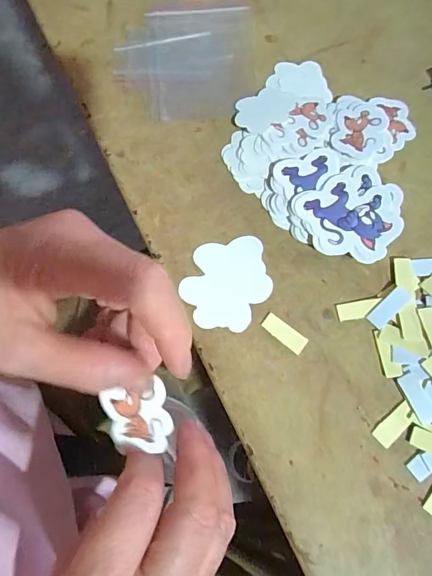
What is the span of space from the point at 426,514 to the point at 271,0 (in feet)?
1.180

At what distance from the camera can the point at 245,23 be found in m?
0.301

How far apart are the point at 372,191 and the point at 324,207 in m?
0.034

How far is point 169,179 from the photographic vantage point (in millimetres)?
273

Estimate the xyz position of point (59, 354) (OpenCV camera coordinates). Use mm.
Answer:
(-66, 28, 171)

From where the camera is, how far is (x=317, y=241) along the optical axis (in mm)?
251

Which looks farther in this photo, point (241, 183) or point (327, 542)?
point (241, 183)

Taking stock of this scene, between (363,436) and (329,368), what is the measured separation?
1.62 inches

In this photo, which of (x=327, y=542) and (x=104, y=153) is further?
(x=104, y=153)

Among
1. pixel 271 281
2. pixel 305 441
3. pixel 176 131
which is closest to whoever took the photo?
pixel 305 441

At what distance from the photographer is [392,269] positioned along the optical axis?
0.256 meters

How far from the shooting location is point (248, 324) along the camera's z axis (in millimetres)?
249

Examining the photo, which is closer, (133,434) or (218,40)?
(133,434)

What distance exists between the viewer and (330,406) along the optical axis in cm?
23.7

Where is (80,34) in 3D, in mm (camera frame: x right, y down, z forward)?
(-99, -186, 299)

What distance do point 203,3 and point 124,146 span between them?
5.19 inches

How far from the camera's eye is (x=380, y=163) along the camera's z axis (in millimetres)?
269

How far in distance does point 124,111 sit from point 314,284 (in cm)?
17.7

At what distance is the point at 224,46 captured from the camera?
0.296 metres

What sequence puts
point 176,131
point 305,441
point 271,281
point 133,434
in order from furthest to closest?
point 176,131 > point 271,281 > point 305,441 > point 133,434

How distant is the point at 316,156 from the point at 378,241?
6.9cm

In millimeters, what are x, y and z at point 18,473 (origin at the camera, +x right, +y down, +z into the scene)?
(-132, 124, 274)

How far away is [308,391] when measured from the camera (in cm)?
23.9
